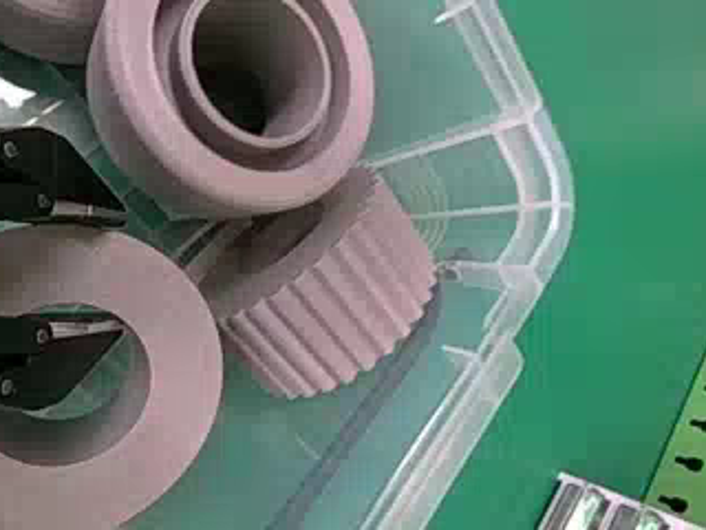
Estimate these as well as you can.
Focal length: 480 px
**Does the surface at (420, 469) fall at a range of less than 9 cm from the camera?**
no

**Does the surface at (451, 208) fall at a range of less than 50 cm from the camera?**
yes

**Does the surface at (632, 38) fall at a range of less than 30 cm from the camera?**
no

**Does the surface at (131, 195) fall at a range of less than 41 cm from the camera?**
yes

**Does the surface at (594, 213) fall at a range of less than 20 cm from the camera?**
no

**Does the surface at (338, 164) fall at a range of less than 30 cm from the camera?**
yes

